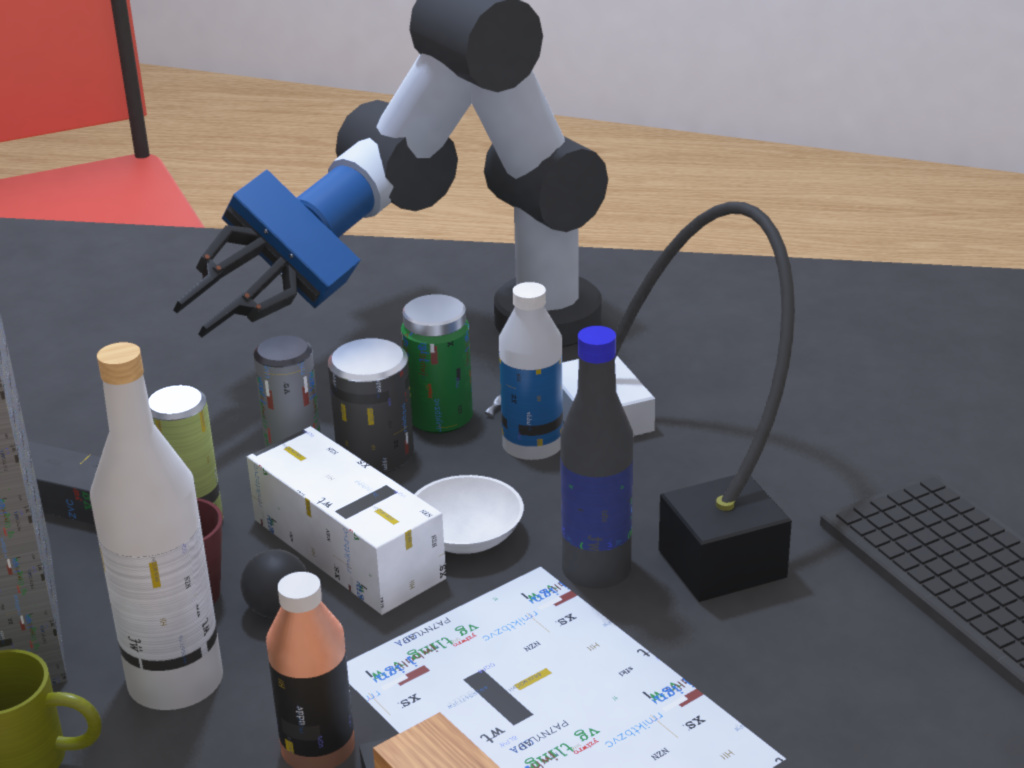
Would you say the bottle near (152, 548) is wider than 0.06 meters?
Answer: yes
How much distance lies between the sheet of paper near (551, 687) and the bottle near (152, 548), point to point? Answer in a sentence.
Answer: In the real scene, the sheet of paper near (551, 687) and the bottle near (152, 548) are separated by 0.33 meters, point to point.
